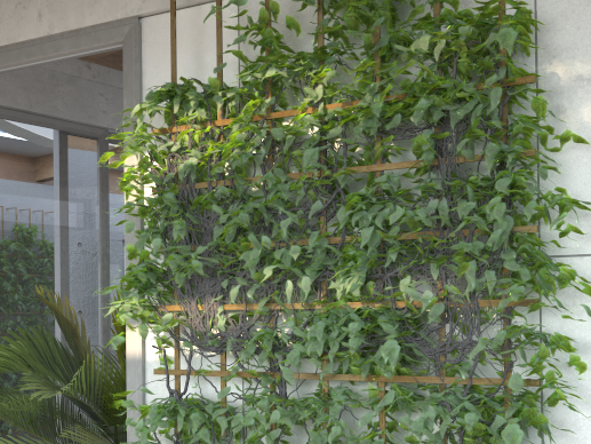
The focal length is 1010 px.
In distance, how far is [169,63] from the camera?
150 inches

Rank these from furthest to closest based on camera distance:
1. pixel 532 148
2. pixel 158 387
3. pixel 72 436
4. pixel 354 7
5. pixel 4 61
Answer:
1. pixel 4 61
2. pixel 72 436
3. pixel 158 387
4. pixel 354 7
5. pixel 532 148

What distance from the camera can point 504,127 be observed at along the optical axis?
2.89m

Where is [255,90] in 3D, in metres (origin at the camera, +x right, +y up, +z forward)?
(-0.14, 0.46, 3.59)

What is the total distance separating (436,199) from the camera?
3.04 meters

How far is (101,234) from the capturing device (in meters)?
3.96

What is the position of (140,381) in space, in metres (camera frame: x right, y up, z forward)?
(-0.58, -0.60, 3.76)

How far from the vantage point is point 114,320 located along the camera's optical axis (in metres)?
3.89

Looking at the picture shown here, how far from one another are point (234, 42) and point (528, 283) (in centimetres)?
125

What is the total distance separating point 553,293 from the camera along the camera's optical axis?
2.87 metres

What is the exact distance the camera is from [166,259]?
344cm

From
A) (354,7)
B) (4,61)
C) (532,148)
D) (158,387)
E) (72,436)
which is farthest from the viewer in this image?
(4,61)

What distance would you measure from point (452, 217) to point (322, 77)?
680mm

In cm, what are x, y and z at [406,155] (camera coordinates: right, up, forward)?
(35, 21, 327)

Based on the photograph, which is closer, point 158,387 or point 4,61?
point 158,387

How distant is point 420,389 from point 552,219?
63cm

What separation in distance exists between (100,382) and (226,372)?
90 centimetres

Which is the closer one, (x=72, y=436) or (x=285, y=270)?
(x=285, y=270)

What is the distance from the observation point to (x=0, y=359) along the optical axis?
13.8 ft

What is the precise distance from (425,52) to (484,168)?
1.40 feet

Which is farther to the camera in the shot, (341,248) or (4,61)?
(4,61)

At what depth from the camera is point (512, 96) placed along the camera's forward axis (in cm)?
301

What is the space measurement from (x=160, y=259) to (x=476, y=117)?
1177 mm
